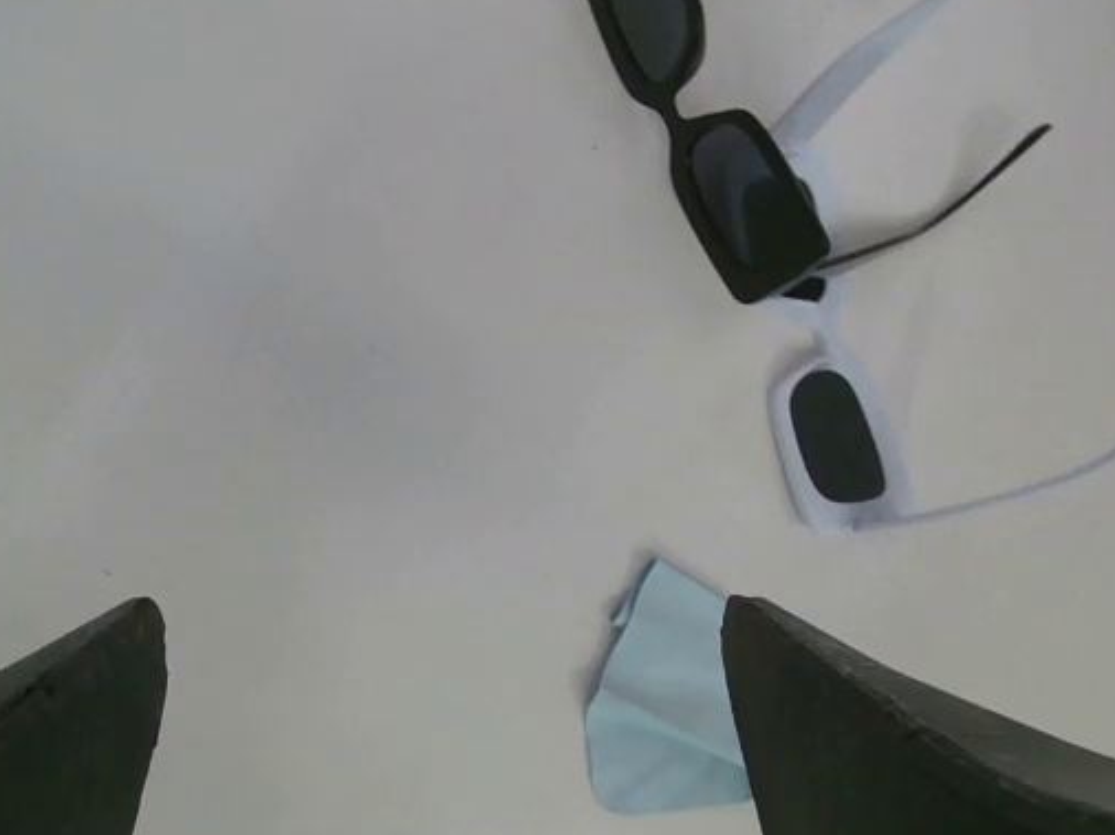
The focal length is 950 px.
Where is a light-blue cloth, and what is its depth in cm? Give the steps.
Position in the image: (664, 703)
Opposite edges: (642, 571), (673, 811)
Apparent size = sqrt((673 - 642)^2 + (811 - 571)^2) = 242 px
True size ≈ 7.7 cm
Distance = focal length * true size / apparent size = 950 * 7.7 / 242 = 30.2 cm
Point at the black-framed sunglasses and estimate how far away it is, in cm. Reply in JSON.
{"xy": [715, 137], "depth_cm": 32.3}
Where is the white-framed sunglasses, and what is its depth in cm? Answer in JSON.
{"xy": [840, 439], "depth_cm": 33.7}
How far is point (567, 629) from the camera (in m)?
0.304
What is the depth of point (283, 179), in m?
0.310
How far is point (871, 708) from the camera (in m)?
0.098
